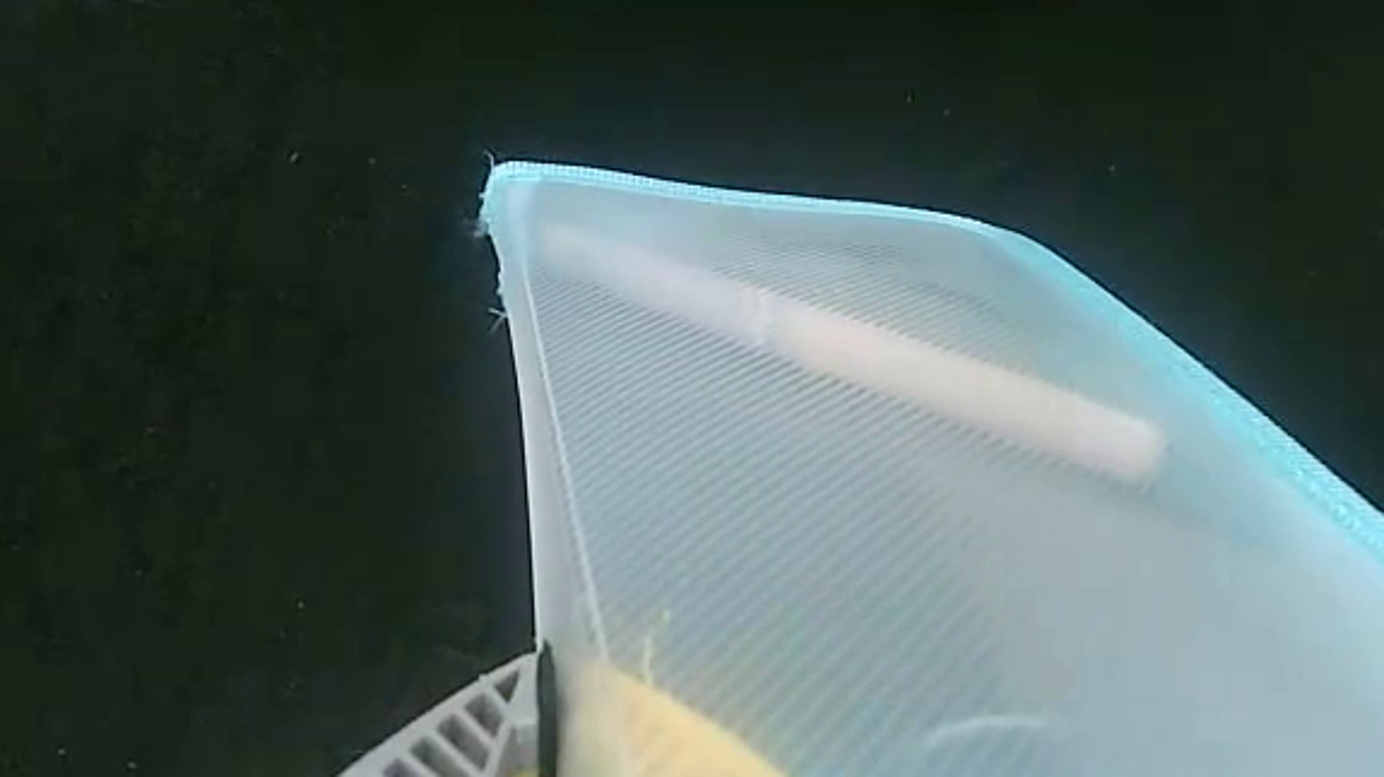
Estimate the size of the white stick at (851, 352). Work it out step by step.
Actual size: about 15.4 cm
Endpoints: (548, 250), (1163, 459)
Size in the image = sqrt((1163 - 548)^2 + (459 - 250)^2) = 650 px
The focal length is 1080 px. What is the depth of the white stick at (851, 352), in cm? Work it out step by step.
Depth = focal length * actual size / size in the image = 1080 * 15.4 / 650 = 25.6 cm
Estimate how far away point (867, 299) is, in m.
0.269
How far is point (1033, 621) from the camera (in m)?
0.212
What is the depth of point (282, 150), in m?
0.290
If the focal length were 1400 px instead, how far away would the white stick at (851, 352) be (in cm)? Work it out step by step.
Depth = focal length * actual size / size in the image = 1400 * 15.4 / 650 = 33.2 cm
